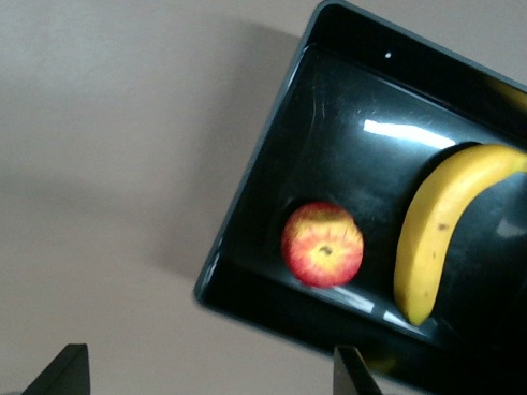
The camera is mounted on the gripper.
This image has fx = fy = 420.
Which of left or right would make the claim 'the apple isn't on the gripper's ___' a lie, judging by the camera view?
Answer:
right
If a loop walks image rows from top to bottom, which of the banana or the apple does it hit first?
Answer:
the banana
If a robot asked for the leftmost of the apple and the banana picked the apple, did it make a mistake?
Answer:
no
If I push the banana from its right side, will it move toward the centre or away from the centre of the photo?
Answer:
toward the centre
